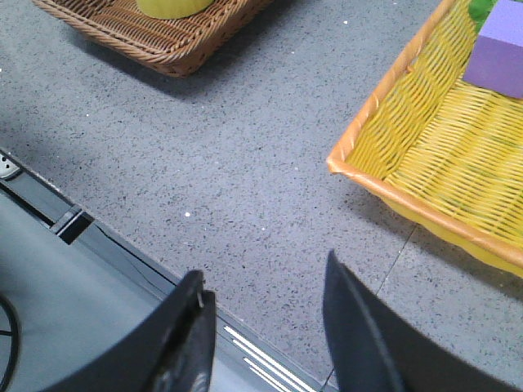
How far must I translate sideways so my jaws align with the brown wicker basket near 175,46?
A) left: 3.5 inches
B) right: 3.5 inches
A
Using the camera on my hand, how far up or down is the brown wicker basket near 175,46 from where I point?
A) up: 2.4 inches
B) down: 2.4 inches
A
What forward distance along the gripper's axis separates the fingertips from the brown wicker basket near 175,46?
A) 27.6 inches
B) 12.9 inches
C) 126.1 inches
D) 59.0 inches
B
